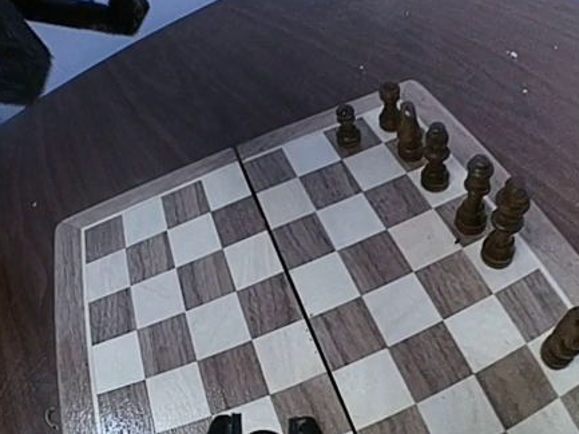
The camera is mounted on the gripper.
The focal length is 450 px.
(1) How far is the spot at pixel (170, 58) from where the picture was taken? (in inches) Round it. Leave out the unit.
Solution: 18
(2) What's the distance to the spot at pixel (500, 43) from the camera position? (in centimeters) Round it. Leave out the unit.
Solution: 37
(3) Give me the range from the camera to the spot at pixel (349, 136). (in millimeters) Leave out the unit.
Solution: 285
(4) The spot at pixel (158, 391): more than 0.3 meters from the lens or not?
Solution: No
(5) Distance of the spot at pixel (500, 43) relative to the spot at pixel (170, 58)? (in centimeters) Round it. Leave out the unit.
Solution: 34
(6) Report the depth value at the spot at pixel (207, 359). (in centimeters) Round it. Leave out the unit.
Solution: 22
